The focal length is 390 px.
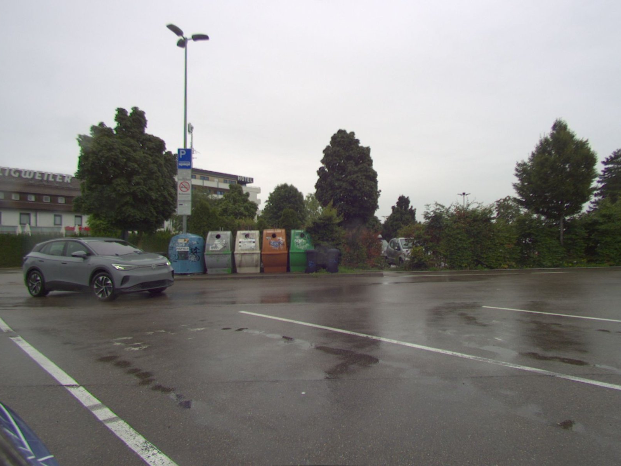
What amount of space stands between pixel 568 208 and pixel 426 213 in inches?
252

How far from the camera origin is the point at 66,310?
8.76m

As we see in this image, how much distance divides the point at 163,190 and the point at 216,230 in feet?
13.6

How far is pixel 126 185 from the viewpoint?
56.6 feet

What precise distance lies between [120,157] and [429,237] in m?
13.7

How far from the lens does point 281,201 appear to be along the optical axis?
59910mm

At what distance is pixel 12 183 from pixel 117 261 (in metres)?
58.4

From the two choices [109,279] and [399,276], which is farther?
[399,276]

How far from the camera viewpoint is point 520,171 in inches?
724

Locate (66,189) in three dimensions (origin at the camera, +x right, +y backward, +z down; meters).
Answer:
(-36.90, -59.77, -6.40)

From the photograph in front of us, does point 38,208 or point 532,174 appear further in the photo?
point 38,208

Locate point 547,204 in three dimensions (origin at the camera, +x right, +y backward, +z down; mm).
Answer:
(10659, -17130, -1245)

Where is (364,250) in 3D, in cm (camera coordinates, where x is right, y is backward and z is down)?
(312, -2228, 98)

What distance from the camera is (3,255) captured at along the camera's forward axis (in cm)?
3425

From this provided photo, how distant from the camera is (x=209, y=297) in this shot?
15.1 metres

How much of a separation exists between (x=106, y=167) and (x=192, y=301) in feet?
22.7

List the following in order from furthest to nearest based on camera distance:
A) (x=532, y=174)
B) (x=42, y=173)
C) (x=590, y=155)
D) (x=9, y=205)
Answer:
(x=42, y=173) > (x=9, y=205) > (x=532, y=174) > (x=590, y=155)

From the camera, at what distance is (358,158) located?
66.3 feet

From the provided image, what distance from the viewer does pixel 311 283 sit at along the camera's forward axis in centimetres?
1301

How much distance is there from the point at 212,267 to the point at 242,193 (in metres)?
18.5

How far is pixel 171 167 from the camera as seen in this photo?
20.2 metres

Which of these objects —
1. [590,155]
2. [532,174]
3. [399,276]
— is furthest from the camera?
[532,174]

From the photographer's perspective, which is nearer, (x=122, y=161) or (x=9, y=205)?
(x=122, y=161)
